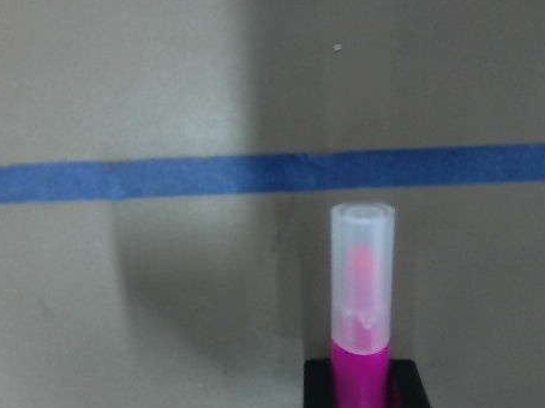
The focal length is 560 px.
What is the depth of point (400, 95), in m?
0.136
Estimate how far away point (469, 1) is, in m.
0.131
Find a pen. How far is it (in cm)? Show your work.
Location: (360, 319)
Edges: (331, 342), (389, 342)
Size in pixels = 389 - 331 = 58 px
Real size ≈ 1.5 cm
Distance = focal length × real size / size in pixels = 560 × 1.5 / 58 = 14.5 cm
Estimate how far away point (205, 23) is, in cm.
13.0
